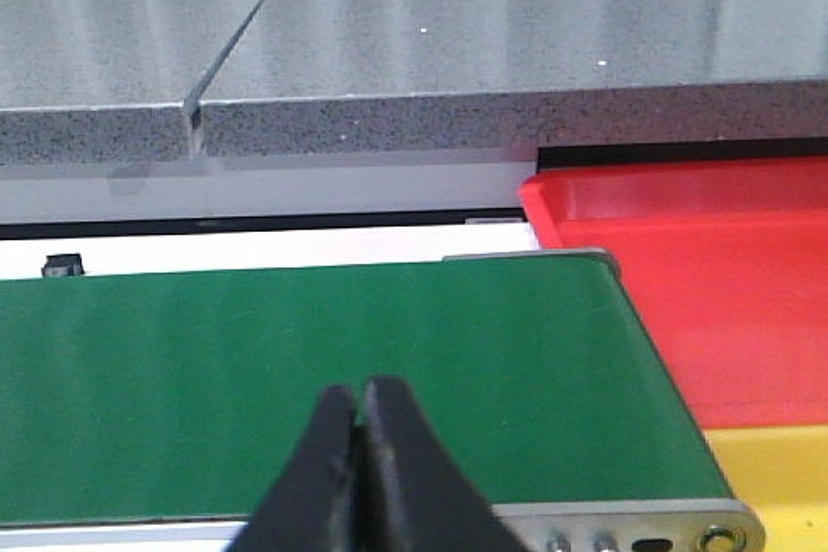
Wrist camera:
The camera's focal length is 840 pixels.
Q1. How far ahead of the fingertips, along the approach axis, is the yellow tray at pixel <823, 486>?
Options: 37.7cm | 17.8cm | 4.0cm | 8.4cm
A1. 17.8cm

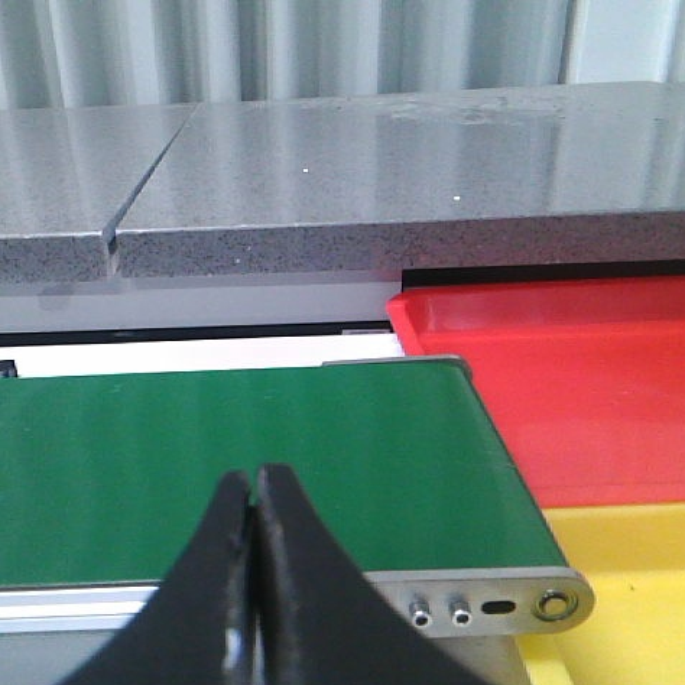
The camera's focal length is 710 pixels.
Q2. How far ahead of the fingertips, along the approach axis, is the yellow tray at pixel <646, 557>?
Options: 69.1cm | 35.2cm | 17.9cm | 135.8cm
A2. 17.9cm

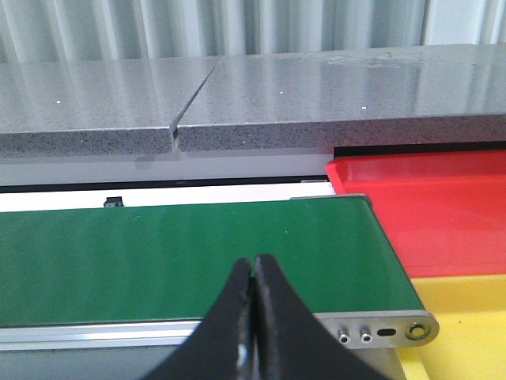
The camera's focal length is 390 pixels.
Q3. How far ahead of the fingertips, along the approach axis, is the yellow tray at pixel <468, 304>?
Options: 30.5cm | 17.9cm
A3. 17.9cm

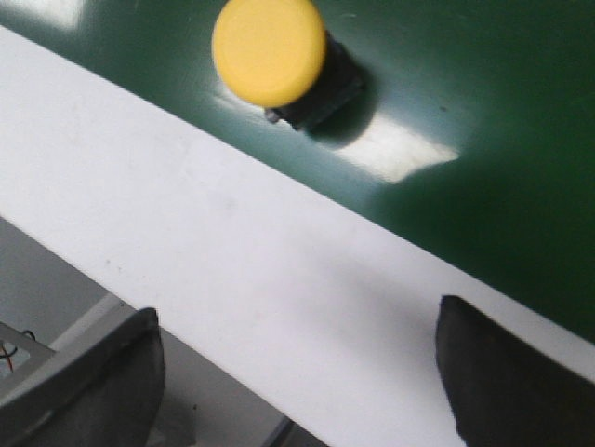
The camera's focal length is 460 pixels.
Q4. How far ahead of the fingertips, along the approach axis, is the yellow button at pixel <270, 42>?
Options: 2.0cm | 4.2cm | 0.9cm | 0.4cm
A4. 4.2cm

